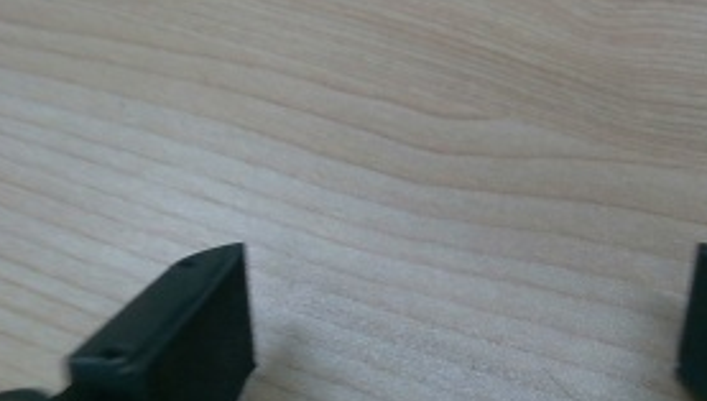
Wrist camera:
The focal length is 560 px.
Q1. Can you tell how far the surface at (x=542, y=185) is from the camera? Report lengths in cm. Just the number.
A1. 11.6

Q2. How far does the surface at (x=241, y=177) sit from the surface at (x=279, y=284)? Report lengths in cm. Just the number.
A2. 2.8

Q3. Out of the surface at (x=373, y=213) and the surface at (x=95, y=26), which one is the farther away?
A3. surface at (x=95, y=26)

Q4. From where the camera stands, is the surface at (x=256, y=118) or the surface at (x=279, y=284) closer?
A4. surface at (x=279, y=284)

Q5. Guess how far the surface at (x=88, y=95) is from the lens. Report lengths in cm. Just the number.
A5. 14.9

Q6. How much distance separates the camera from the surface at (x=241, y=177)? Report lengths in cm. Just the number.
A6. 12.9

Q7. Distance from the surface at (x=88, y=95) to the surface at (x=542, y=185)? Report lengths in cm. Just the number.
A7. 11.3

